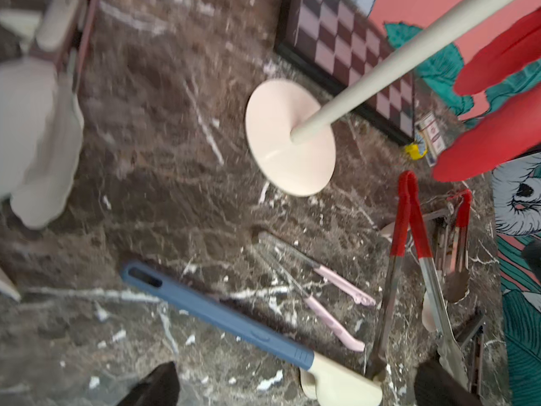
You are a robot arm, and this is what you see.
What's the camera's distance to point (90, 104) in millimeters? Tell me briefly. About 244mm.
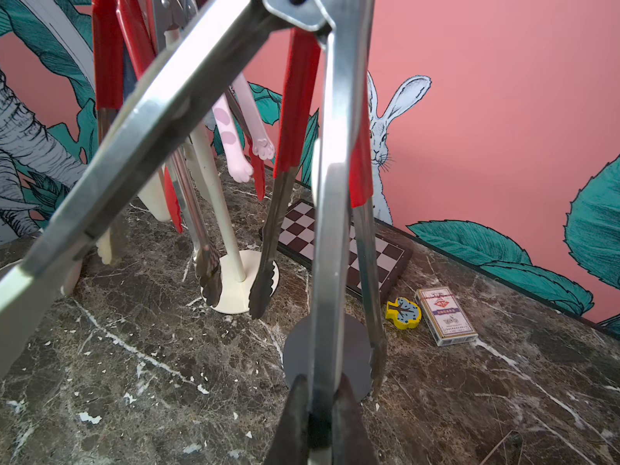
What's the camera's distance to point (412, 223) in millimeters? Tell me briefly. About 601mm.
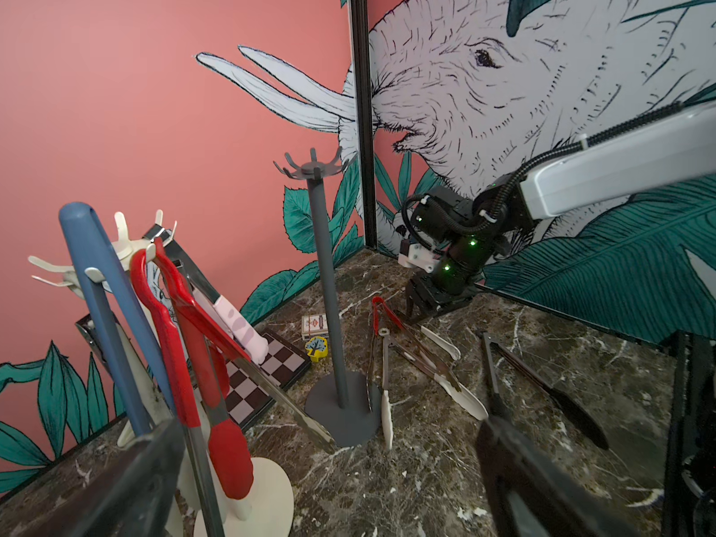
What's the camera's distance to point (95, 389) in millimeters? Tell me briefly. About 529mm.
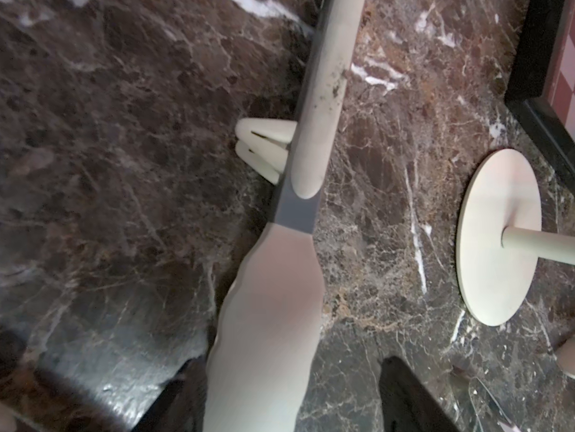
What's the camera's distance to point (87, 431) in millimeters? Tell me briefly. About 122mm.
